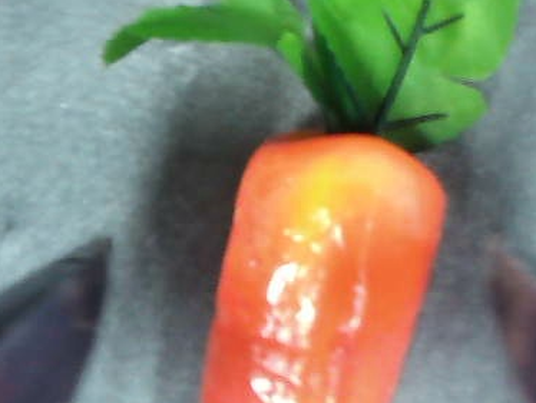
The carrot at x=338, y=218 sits 2.9 cm from the gripper's fingertips.
